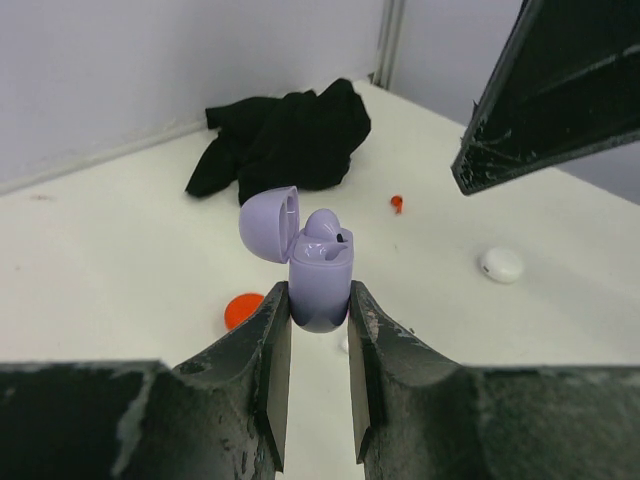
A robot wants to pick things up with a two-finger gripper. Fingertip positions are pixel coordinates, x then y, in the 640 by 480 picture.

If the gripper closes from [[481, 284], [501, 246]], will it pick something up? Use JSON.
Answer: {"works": true}

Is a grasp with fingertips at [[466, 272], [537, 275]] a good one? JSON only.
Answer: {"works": true}

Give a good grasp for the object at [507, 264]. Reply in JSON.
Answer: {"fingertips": [[473, 255], [528, 282]]}

